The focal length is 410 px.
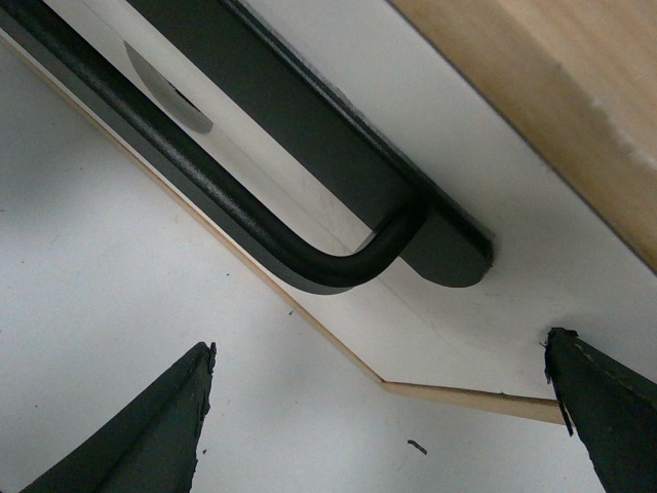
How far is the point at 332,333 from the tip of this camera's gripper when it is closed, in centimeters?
14.7

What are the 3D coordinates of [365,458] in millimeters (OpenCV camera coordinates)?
(23, 126, 248)

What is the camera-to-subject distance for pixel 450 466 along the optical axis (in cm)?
26.4

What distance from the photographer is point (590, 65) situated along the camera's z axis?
59 millimetres

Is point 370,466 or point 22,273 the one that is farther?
point 370,466

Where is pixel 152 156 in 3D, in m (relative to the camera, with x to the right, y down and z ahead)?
(-0.037, -0.020, 0.086)

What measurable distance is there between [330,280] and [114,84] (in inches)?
2.31

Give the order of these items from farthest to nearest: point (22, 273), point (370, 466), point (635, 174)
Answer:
1. point (370, 466)
2. point (22, 273)
3. point (635, 174)

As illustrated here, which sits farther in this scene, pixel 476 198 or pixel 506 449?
pixel 506 449

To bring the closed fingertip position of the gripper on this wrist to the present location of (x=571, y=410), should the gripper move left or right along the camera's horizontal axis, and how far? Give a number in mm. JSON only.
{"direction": "right", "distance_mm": 47}

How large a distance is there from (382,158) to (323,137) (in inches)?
0.55

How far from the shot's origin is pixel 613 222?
6.8 cm

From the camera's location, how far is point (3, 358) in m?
0.20

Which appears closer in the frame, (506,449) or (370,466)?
(370,466)

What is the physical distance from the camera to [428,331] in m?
0.14

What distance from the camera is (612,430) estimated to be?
8.1 cm

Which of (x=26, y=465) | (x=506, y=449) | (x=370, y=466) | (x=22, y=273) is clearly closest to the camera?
(x=26, y=465)

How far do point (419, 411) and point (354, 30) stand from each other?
0.820 ft

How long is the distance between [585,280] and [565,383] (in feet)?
0.09

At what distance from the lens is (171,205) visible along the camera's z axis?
0.25 meters

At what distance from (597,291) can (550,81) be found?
4.4 centimetres

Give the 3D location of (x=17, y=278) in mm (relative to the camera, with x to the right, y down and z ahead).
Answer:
(-164, 14, 214)

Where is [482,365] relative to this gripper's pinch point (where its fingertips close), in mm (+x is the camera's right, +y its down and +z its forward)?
(44, 16, 36)

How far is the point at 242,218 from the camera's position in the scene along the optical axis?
8.1 centimetres

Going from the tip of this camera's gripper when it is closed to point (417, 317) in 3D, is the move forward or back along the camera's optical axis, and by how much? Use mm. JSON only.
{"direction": "forward", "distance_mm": 43}

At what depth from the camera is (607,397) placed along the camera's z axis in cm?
8.1

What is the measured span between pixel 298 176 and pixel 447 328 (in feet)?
0.22
